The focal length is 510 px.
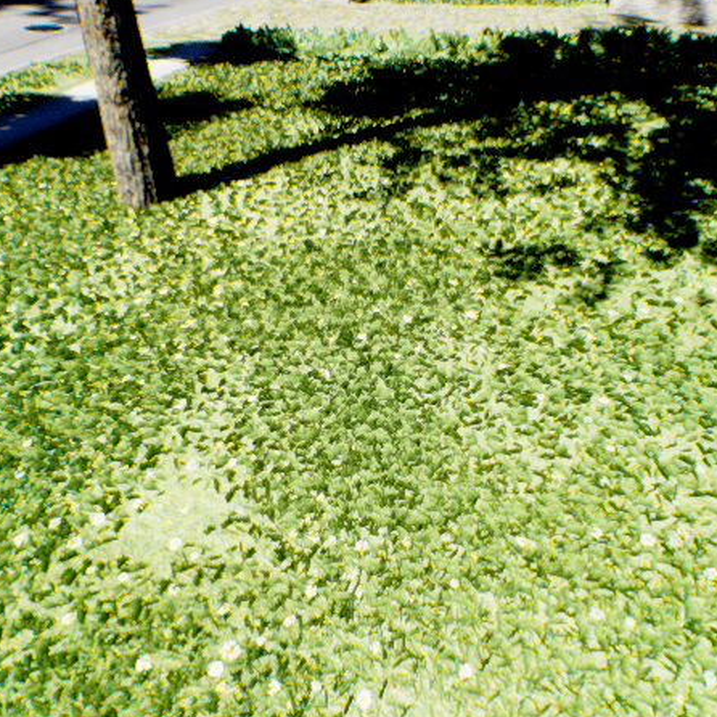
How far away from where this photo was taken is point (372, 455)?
12.2 feet

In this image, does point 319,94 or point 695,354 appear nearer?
point 695,354

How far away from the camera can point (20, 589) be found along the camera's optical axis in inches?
123

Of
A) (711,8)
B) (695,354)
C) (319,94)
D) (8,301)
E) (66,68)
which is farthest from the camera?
(711,8)

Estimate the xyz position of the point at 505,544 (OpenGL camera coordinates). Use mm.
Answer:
(934, -1182, -3182)

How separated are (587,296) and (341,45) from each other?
12.3 m

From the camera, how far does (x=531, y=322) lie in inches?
191

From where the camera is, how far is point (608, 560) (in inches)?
122

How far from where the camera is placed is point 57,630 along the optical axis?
293cm

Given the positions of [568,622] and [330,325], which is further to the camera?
[330,325]

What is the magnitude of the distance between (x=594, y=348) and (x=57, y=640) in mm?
4542

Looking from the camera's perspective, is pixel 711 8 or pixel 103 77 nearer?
pixel 103 77

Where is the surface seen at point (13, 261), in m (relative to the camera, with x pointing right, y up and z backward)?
(-4.19, 1.16, -6.38)

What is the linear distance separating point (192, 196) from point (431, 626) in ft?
22.6

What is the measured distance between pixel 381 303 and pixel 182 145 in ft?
20.6

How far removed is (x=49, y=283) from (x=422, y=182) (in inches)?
199

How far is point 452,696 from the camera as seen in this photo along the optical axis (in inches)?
101

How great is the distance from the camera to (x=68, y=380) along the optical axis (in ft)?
15.1

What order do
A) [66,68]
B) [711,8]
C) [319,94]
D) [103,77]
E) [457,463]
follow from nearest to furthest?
1. [457,463]
2. [103,77]
3. [319,94]
4. [66,68]
5. [711,8]

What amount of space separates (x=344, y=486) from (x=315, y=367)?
4.42 ft

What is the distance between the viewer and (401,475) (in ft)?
11.9

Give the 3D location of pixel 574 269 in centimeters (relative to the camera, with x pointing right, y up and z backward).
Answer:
(235, 95, -562)

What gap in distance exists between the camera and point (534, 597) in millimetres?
2900
